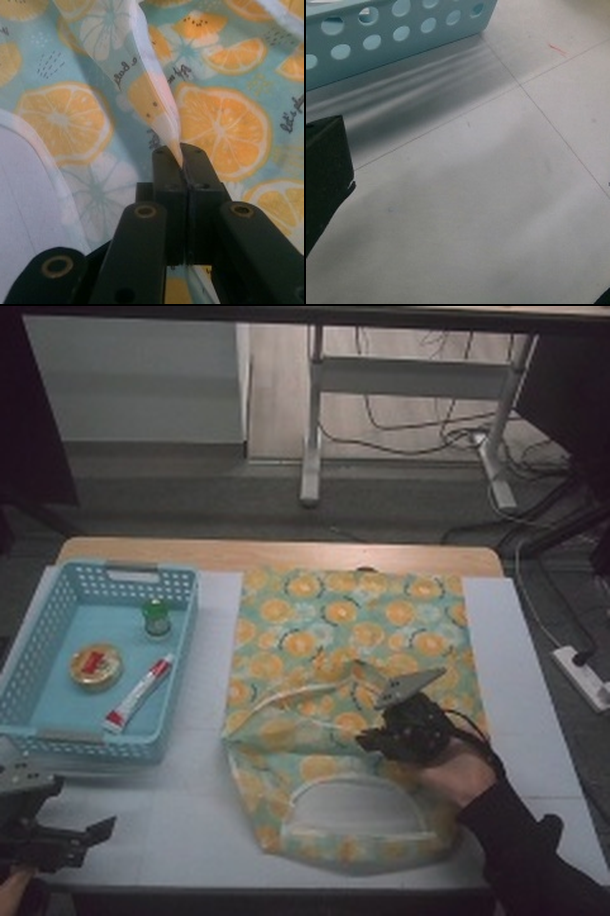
Please tell me the depth of the blue basket at (323, 57) as seen from the camera. -> Its depth is about 12.4 centimetres.
how far the spot at (582, 244) from the blue basket at (323, 57) -> About 14.9 centimetres, straight-line.
Estimate the real-world distance between the spot at (407, 41) and the spot at (306, 184). -> Just about 10.2 centimetres.
